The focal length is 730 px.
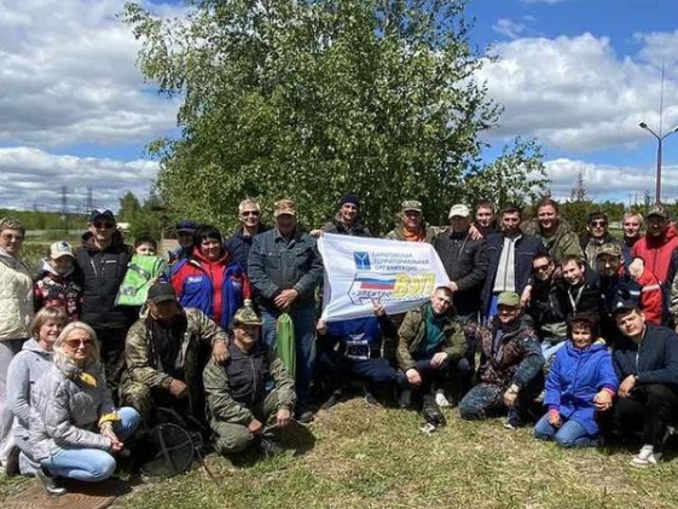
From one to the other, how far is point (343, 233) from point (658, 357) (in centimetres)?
333

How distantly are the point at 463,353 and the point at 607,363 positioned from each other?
1.51 meters

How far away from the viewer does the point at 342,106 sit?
10.8 meters

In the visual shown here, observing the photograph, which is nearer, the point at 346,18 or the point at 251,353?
the point at 251,353

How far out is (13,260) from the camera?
6.17 m

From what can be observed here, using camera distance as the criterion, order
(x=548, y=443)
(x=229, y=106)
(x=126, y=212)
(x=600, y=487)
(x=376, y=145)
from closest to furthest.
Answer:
1. (x=600, y=487)
2. (x=548, y=443)
3. (x=376, y=145)
4. (x=229, y=106)
5. (x=126, y=212)

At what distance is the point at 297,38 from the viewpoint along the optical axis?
12.4 meters

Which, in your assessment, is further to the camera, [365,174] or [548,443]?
[365,174]

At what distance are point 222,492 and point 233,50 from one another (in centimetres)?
1136

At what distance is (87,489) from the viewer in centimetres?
524

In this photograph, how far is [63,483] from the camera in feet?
17.3

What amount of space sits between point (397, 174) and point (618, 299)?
5249 mm

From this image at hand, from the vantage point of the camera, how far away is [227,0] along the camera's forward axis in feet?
47.6

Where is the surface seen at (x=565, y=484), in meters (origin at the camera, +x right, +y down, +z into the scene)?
(1.62, 1.64, 5.05)

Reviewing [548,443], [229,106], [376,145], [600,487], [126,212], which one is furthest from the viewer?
[126,212]

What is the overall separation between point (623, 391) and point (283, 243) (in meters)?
3.23

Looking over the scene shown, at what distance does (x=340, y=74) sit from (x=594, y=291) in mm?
5968

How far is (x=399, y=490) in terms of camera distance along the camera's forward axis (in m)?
5.13

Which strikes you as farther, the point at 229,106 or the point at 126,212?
the point at 126,212

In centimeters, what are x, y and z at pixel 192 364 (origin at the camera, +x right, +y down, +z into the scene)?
(-117, 89, 600)

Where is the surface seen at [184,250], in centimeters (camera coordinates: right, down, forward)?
(-138, -3, 674)

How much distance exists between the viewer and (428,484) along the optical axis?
520 centimetres

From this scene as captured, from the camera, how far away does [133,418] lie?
5453 mm
